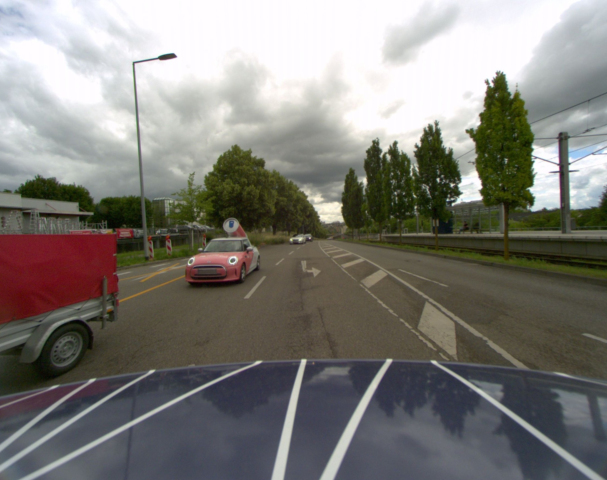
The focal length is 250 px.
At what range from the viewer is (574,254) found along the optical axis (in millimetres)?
13392

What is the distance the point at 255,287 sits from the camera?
7853 mm

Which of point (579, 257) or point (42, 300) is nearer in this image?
point (42, 300)

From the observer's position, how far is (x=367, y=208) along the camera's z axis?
32.0 metres

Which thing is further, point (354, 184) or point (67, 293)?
point (354, 184)

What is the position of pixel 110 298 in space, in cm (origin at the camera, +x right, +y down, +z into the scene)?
(-285, 86, 378)

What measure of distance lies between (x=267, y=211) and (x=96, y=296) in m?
24.5

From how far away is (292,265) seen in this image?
41.0ft

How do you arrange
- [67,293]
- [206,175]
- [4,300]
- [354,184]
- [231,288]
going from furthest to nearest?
1. [354,184]
2. [206,175]
3. [231,288]
4. [67,293]
5. [4,300]

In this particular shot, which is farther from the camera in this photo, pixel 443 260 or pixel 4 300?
pixel 443 260

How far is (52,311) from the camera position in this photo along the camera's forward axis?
2.97 meters

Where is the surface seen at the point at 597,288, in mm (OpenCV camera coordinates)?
(7219, 1170, 6209)

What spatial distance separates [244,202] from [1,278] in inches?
975

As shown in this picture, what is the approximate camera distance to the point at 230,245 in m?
8.74

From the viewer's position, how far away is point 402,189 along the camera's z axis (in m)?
20.7

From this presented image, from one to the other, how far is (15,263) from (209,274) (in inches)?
182

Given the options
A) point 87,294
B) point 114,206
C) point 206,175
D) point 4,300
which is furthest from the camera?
point 114,206

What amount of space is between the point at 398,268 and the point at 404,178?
12804 mm

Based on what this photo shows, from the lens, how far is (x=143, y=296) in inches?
279

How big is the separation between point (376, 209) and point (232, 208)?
15.1 meters

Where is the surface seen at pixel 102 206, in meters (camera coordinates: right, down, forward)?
(-54.00, -9.00, 67.75)

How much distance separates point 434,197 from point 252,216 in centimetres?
1836

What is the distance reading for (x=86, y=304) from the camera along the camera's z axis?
134 inches
